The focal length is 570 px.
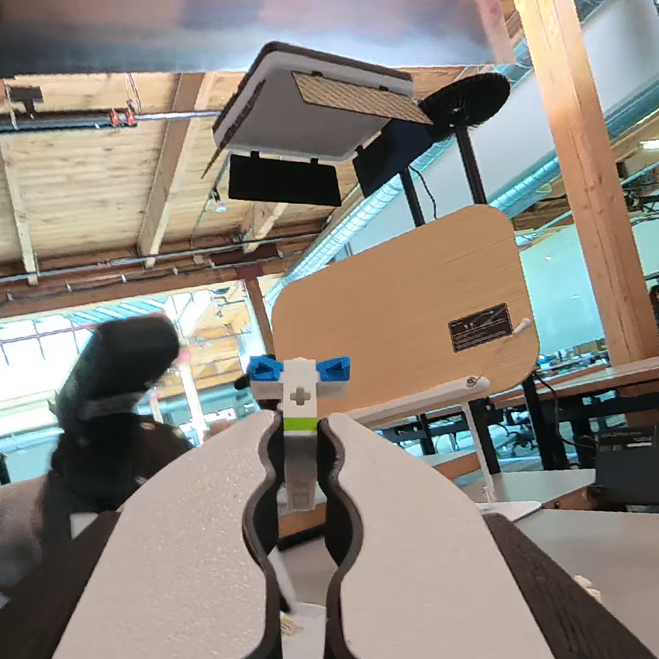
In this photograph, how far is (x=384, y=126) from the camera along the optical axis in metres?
1.080

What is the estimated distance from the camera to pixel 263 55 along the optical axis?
0.860 metres

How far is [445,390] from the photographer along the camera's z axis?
67.0 centimetres

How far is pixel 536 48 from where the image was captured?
327.7 centimetres

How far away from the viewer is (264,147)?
3.412 ft

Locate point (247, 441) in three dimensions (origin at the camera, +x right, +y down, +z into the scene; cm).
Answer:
(-1.6, 2.4, 11.1)

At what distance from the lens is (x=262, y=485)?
97 millimetres

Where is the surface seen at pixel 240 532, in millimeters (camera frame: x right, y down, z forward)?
(-14, 33, 85)

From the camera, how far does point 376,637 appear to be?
2.63 inches

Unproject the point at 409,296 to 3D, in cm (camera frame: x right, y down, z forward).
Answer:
(10.0, -2.8, 75.5)

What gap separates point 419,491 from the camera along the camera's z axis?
0.097 m

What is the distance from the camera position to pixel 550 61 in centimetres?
321.0
